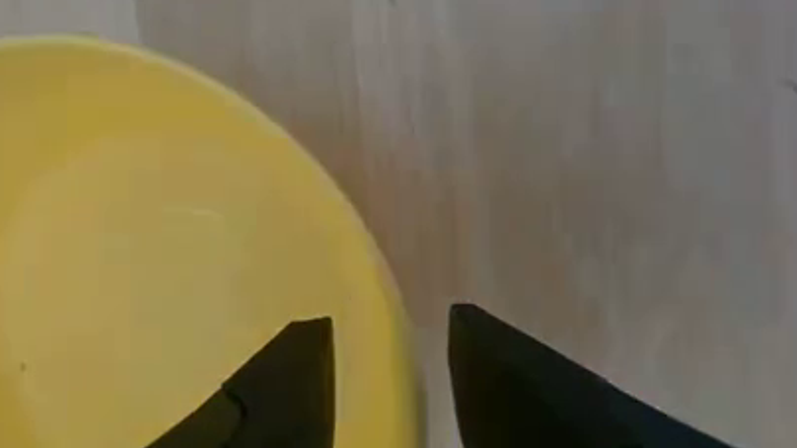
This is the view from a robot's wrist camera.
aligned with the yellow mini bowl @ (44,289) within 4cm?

No.

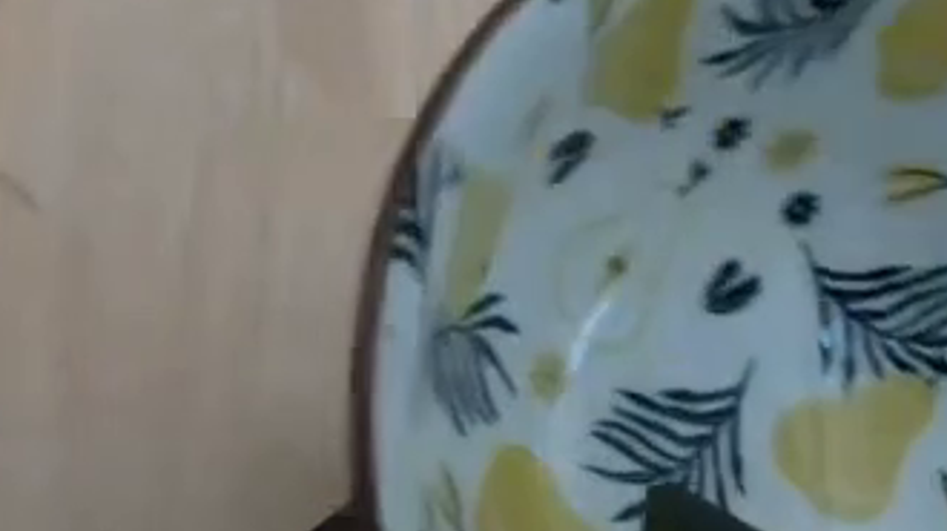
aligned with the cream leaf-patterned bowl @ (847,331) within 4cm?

No.

